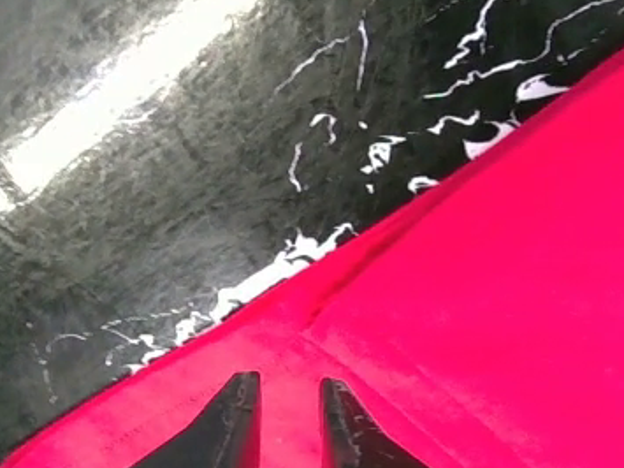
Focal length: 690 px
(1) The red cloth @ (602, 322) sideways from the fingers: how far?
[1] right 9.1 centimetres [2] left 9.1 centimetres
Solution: 1
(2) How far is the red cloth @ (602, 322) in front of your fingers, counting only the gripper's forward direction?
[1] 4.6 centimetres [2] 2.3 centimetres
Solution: 1
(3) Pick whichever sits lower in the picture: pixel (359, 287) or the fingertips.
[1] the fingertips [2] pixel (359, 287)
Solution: 1
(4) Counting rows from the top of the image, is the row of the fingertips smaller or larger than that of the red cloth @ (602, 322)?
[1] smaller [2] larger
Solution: 2
